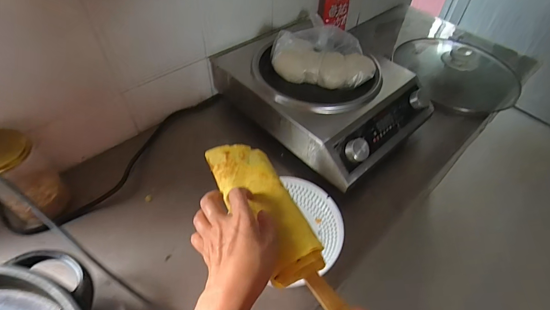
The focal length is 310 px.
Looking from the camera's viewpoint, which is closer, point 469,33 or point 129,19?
point 129,19

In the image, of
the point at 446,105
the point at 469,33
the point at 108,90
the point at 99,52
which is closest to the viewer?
the point at 99,52

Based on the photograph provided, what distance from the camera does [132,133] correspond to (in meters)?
0.672

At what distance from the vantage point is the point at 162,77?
25.73 inches

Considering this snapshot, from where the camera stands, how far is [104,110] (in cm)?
60.6

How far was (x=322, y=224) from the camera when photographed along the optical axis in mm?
545

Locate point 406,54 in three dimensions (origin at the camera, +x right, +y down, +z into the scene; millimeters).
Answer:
(387, -294, 895)

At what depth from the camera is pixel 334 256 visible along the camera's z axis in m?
0.487

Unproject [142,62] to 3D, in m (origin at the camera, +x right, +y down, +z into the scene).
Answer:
(-0.259, -0.181, 0.605)

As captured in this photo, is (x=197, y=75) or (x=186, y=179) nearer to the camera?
(x=186, y=179)

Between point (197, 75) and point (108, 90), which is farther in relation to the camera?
point (197, 75)

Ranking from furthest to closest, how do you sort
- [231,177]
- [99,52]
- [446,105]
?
[446,105], [99,52], [231,177]

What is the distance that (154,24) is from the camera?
57.8 centimetres

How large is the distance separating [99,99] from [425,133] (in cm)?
90.5

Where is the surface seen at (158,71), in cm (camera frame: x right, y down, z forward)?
(-24.1, -17.2, 64.0)

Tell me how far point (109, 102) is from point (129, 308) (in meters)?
0.377

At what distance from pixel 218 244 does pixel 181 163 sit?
0.366 meters

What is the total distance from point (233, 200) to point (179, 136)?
0.384 meters

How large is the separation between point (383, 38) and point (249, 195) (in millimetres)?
862

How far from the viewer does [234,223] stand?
0.330m

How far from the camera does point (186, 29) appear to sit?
62.6cm

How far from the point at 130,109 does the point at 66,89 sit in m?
0.122

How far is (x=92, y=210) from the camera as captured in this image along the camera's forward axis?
1.862 feet
